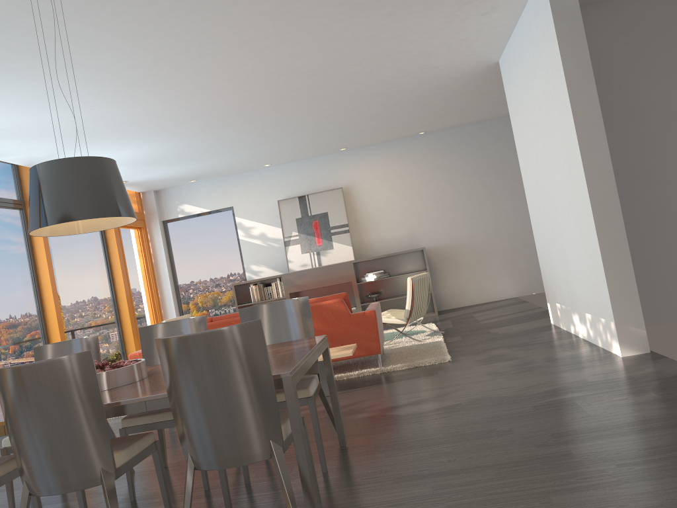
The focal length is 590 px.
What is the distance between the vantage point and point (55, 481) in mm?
2503

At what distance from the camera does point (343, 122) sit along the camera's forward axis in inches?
333

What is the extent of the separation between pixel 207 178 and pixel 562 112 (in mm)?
7228

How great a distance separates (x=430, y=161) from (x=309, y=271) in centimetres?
293

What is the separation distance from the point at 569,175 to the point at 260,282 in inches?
263

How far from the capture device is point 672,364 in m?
4.13

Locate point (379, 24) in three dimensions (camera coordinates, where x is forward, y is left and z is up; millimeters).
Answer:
(5182, -365, 1980)

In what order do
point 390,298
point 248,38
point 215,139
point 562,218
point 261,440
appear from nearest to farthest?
point 261,440 → point 248,38 → point 562,218 → point 215,139 → point 390,298

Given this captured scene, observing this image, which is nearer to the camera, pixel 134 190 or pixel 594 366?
pixel 594 366

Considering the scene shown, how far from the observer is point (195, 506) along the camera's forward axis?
10.3 feet

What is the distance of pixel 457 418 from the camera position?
12.6 feet

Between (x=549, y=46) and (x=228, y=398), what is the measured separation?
4.08 meters

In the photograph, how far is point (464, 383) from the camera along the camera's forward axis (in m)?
4.72

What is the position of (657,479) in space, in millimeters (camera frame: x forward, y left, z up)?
(2447, -1331, -961)

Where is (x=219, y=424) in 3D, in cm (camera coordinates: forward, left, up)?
(240, 49, -72)

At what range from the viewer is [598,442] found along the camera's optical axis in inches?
117

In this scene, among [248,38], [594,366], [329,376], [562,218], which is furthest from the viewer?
[562,218]

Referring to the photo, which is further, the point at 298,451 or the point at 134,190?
the point at 134,190

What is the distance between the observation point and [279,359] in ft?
9.79

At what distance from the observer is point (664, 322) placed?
557 cm

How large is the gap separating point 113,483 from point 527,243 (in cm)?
891

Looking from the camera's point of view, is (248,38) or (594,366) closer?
(594,366)

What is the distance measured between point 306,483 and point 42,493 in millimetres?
1139
